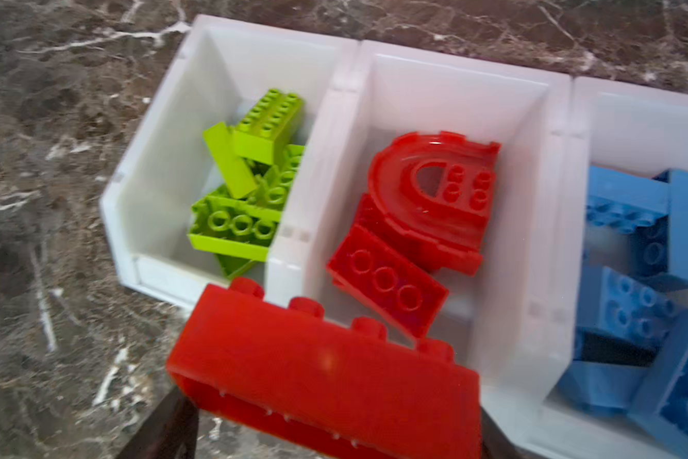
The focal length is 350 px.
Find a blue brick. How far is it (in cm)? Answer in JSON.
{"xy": [628, 200], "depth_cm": 20.7}
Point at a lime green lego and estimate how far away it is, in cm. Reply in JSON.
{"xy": [240, 181], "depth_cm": 24.9}
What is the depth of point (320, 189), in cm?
18.9
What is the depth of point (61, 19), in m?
0.390
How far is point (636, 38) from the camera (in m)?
0.281
